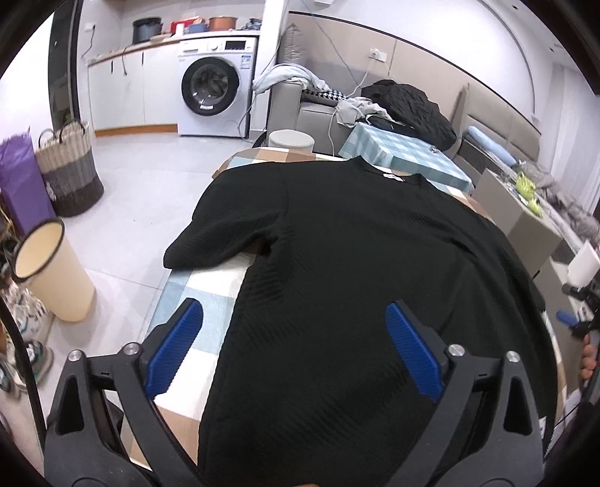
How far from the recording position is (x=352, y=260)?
331 millimetres

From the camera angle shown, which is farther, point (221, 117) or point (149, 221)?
point (221, 117)

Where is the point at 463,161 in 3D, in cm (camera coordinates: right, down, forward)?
(200.9, -87.7, 205.4)

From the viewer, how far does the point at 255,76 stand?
5.124ft

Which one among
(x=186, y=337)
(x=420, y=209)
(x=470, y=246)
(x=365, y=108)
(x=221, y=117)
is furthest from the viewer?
(x=221, y=117)

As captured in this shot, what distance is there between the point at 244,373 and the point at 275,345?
4.4 cm

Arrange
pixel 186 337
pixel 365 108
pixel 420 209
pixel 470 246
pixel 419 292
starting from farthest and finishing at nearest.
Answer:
1. pixel 365 108
2. pixel 420 209
3. pixel 470 246
4. pixel 419 292
5. pixel 186 337

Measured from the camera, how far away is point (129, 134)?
1.91 meters

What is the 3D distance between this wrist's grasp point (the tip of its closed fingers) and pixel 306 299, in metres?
0.14

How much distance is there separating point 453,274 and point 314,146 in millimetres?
1525

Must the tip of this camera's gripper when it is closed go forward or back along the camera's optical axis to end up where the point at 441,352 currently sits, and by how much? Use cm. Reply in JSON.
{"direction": "back", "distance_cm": 6.7}

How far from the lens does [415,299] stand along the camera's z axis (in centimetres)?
28.2

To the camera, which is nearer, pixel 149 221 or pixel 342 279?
pixel 342 279

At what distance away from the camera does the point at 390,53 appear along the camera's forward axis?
1.74 metres

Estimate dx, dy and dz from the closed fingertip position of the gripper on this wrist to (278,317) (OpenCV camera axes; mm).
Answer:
(-15, 54, 110)

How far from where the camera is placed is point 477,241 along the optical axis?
0.41 meters

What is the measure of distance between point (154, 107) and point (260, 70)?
118.7cm

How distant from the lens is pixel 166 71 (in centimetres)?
153.4

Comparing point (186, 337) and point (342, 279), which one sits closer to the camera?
point (186, 337)

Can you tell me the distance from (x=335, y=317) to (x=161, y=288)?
30.41 inches

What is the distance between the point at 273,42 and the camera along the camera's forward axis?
1351 millimetres

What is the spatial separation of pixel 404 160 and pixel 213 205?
1.01m

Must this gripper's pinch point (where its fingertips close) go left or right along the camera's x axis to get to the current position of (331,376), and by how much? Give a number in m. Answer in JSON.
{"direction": "right", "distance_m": 0.038}

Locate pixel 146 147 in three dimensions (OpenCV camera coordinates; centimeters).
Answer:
(-133.2, -81.2, 168.5)

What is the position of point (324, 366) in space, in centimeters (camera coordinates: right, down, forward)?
(3.1, 13.0, 20.2)

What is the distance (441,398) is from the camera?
43 mm

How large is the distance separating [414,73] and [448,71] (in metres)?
0.51
